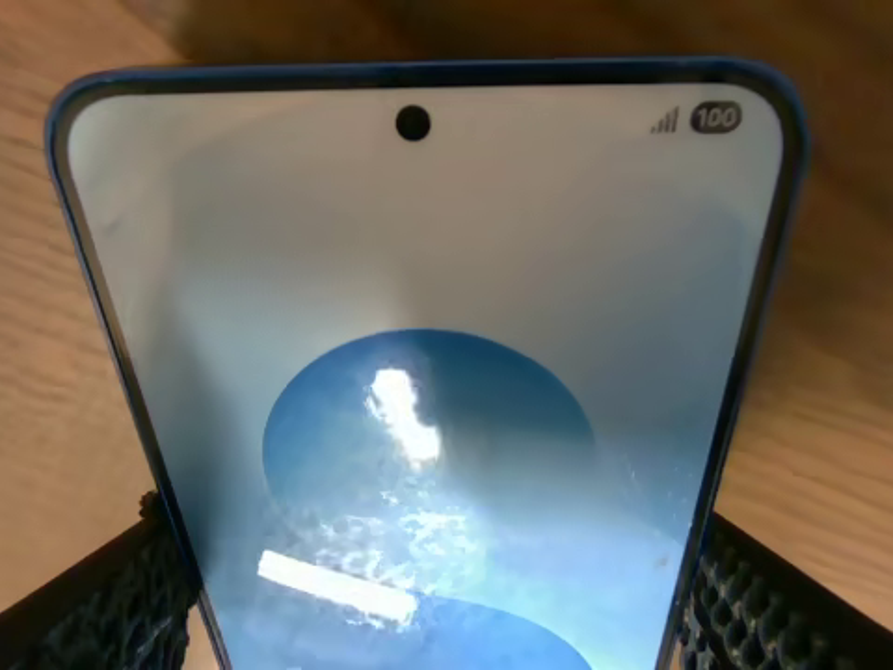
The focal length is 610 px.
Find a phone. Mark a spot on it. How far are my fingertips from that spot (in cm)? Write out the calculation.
Where the fingertips would meet: pixel (433, 549), depth ≈ 9.5 cm
Phone: pixel (428, 259), depth ≈ 5.8 cm
Ahead = object depth - fingertip depth = 5.8 - 9.5 = -3.7 cm
Right of the fingertips ≈ 0.0 cm
Down from the fingertips ≈ -4.1 cm
Total distance = √(ahead² + right² + down²) = √((-3.7)² + 0.0² + (-4.1)²) = 5.5 cm
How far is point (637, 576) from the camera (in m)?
0.08
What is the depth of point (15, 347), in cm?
9.5
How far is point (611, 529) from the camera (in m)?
0.07
